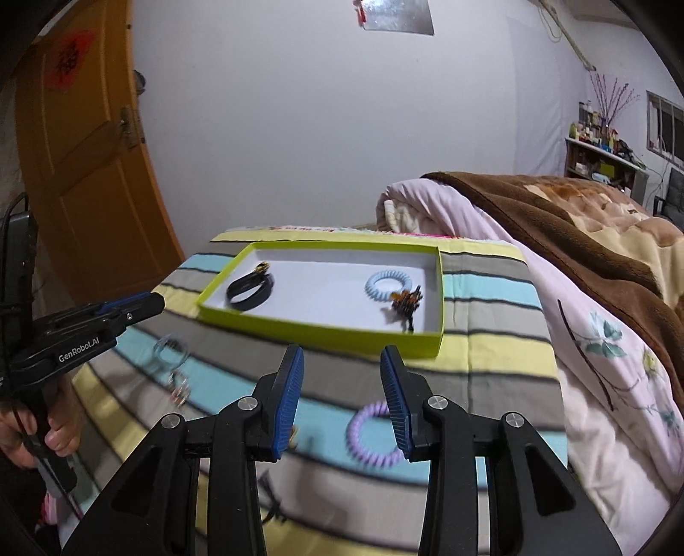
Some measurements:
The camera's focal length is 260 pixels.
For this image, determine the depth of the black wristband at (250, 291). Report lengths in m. Approx. 0.342 m
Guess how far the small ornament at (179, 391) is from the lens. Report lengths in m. Approx. 0.221 m
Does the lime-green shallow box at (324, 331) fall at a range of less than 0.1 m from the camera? Nope
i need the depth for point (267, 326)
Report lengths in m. Approx. 0.260 m
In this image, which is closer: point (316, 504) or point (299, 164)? Point (316, 504)
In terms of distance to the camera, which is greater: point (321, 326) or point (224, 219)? Point (224, 219)
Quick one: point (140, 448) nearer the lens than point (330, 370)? Yep
